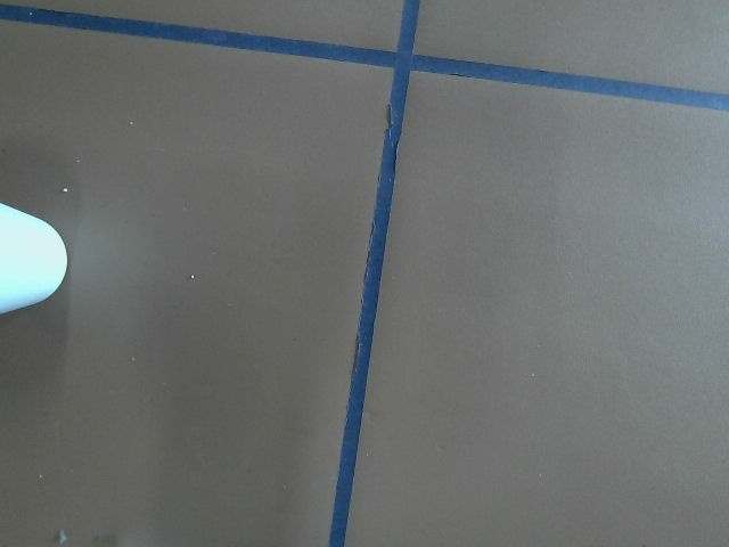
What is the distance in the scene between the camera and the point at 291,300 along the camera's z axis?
34.0 centimetres

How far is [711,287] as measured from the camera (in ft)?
1.10

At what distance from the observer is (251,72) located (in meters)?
0.34

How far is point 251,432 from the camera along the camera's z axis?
1.117 ft

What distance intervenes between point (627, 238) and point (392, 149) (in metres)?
0.16

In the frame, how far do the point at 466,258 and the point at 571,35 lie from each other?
0.16m

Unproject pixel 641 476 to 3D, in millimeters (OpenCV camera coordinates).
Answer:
(177, 132, 337)

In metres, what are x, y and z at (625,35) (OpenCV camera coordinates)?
(0.167, -0.151, 0.337)

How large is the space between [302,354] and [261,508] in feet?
0.34

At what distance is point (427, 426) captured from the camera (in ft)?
1.11

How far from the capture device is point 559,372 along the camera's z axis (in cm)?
33.8

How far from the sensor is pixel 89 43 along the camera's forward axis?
0.34 metres

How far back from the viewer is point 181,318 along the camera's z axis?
341mm

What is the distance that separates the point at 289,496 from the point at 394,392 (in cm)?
9.5

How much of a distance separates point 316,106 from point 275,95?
0.090 feet

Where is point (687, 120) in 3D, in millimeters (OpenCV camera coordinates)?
(206, -97, 336)

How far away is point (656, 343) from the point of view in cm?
33.7

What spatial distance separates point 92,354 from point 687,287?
15.19 inches
